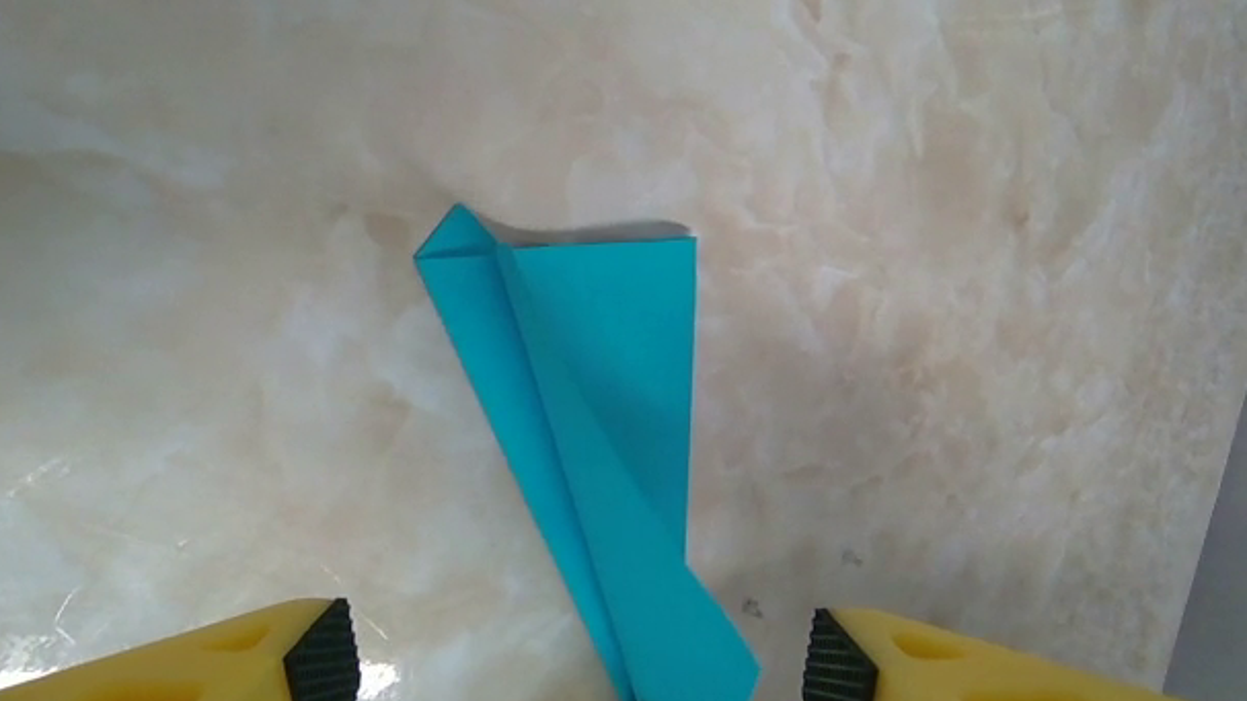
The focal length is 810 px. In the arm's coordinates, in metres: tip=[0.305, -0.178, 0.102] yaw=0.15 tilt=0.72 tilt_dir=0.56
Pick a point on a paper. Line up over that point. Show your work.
Paper: at (574, 336)
Going straight down, the gripper lands at: (304, 451)
Gap right in the image ≈ 0.065 m
Gap up in the image ≈ 0.017 m
Image right, in the arm's axes = (cos(yaw), sin(yaw)) = (cos(0.15), sin(0.15)) = (0.989, 0.149)
Image up, in the arm's axes = (-sin(yaw), cos(yaw)) = (-0.149, 0.989)
Move = gap right × image right + gap up × image up = 0.065 × (0.989, 0.149) + 0.017 × (-0.149, 0.989) = (0.062, 0.026) m
Goal = tip + move = (0.305, -0.178) + (0.062, 0.026) = (0.367, -0.152) m
Distance to move = √(0.062² + 0.026²) = 0.067 m
Lined up before the move (within 0.02 m)? 0.067 ≥ 0.02, so no
